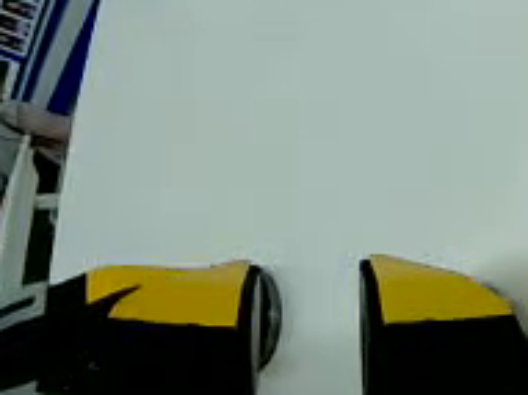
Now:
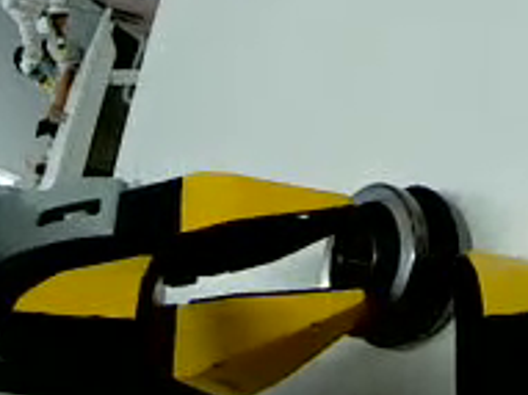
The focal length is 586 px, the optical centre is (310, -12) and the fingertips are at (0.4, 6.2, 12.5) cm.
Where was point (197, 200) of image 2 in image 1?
[91, 285]
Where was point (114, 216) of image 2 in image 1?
[44, 305]
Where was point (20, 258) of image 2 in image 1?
out of view
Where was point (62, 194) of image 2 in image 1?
[6, 298]
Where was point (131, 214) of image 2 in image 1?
[49, 301]
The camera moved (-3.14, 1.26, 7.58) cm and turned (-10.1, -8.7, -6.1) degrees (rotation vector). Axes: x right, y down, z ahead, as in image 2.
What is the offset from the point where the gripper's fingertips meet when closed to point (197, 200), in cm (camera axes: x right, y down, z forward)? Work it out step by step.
Match in image 1: (91, 285)
Lens distortion: too large to triangulate
Depth ≈ 15.1 cm
Right of the camera ≈ -3.1 cm
Down from the camera ≈ 5.8 cm
From the fingertips = (right, down, depth) − fingertips = (-3.1, 5.8, 15.1) − (0.4, 6.2, 12.5) = (-3.5, -0.4, 2.6) cm
Is that point where the fingertips would close? no
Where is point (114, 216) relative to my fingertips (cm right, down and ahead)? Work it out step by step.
Match in image 1: (44, 305)
Lens distortion: too large to triangulate
Depth ≈ 15.7 cm
Right of the camera ≈ -5.8 cm
Down from the camera ≈ 6.7 cm
From the fingertips = (right, down, depth) − fingertips = (-5.8, 6.7, 15.7) − (0.4, 6.2, 12.5) = (-6.2, 0.5, 3.2) cm
Is that point where the fingertips would close? no
